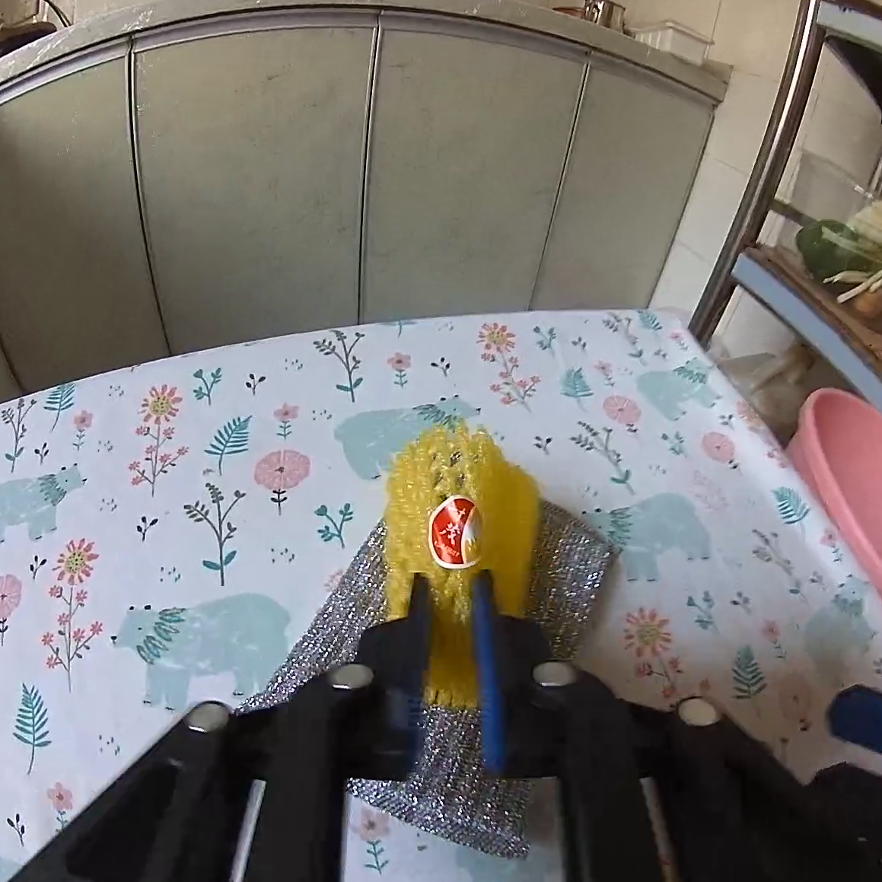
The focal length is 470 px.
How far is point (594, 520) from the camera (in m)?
0.186
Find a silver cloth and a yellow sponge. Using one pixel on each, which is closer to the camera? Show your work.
Silver cloth: at (446, 798), depth ≈ 10.4 cm
Yellow sponge: at (446, 462), depth ≈ 13.0 cm
Comparison: 10.4 < 13.0
Answer: silver cloth
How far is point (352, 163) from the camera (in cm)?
65.4
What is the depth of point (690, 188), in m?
0.869
